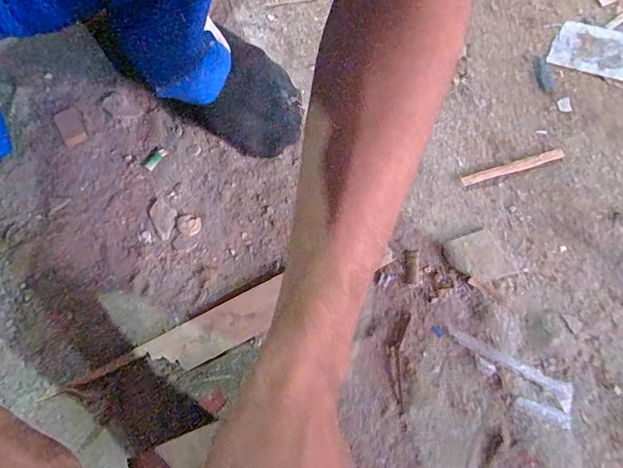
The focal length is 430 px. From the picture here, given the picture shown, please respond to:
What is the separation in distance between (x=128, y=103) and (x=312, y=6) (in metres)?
0.244

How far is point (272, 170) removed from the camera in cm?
42.4

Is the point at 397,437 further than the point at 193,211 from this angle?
No

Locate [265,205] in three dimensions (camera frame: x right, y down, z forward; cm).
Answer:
(-4.5, -2.7, 40.9)

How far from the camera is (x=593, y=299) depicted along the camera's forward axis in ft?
1.379

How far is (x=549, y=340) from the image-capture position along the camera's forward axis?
396 mm

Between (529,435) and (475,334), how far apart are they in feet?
0.285

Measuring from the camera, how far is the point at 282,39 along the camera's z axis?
486 mm

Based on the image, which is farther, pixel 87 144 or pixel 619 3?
pixel 619 3

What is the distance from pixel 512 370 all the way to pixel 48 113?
0.513 meters

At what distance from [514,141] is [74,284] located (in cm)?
45.8

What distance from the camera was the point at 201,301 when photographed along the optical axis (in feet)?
1.226

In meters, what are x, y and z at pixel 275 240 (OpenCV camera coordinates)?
(-0.034, 0.006, 0.398)

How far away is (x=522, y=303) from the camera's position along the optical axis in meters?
0.402

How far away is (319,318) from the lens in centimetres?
21.0

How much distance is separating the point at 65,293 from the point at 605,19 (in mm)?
677

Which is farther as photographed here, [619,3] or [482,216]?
[619,3]

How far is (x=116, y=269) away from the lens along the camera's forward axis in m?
0.375

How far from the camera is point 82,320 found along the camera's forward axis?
35.6 cm

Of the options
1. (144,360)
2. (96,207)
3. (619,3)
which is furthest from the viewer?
(619,3)

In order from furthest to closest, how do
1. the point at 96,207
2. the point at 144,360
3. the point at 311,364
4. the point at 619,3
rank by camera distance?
the point at 619,3
the point at 96,207
the point at 144,360
the point at 311,364

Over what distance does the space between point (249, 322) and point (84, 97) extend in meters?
0.302

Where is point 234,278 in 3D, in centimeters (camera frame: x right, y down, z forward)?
(-7.1, 4.0, 38.4)
